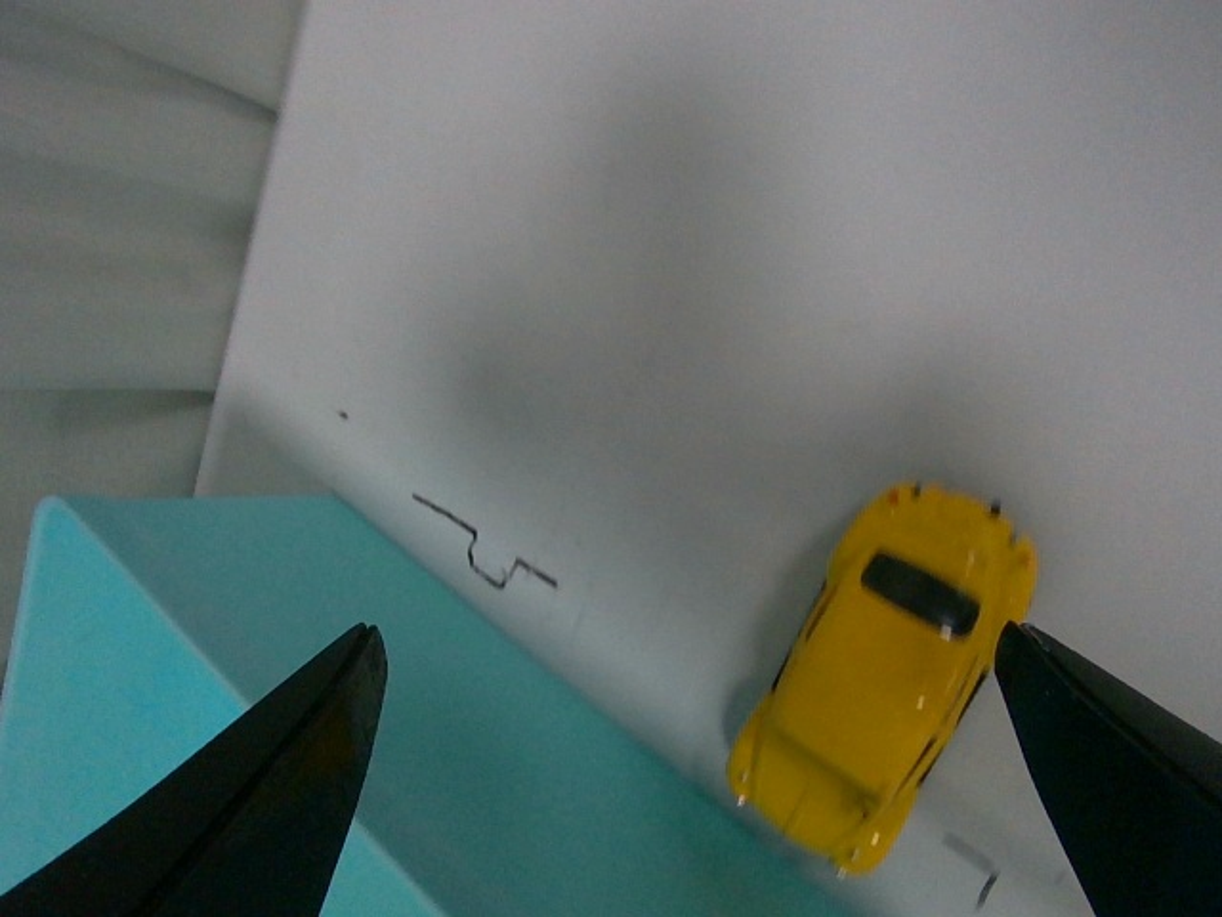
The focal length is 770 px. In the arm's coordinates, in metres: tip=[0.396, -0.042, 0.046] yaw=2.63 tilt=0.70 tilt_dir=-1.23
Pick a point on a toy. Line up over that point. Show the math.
Toy: at (930, 572)
Going straight down, the gripper lands at: (866, 530)
Error right in the picture ≈ 0.016 m
Error up in the picture ≈ -0.008 m
Picture right, in the arm's axes = (cos(yaw), sin(yaw)) = (cos(2.63), sin(2.63)) = (-0.872, 0.490)
Picture up, in the arm's axes = (-sin(yaw), cos(yaw)) = (-0.490, -0.872)
Move = error right * picture right + error up * picture up = 0.016 * (-0.872, 0.490) + (-0.008) * (-0.490, -0.872) = (-0.010, 0.015) m
New position = tip + move = (0.396, -0.042) + (-0.010, 0.015) = (0.386, -0.027) m
Distance to move = sqrt((-0.010)^2 + 0.015^2) = 0.018 m
Lined up already (within 0.02 m)? 0.018 < 0.02, so yes
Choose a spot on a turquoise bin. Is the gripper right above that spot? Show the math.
Turquoise bin: at (510, 803)
Going straight down, the gripper lands at: (866, 530)
Error right in the picture ≈ -0.077 m
Error up in the picture ≈ -0.074 m
Picture right, in the arm's axes = (cos(yaw), sin(yaw)) = (cos(2.63), sin(2.63)) = (-0.872, 0.490)
Picture up, in the arm's axes = (-sin(yaw), cos(yaw)) = (-0.490, -0.872)
Move = error right * picture right + error up * picture up = -0.077 * (-0.872, 0.490) + (-0.074) * (-0.490, -0.872) = (0.103, 0.027) m
New position = tip + move = (0.396, -0.042) + (0.103, 0.027) = (0.499, -0.015) m
Distance to move = sqrt(0.103^2 + 0.027^2) = 0.106 m
Lined up (within 0.02 m)? 0.106 >= 0.02, so no
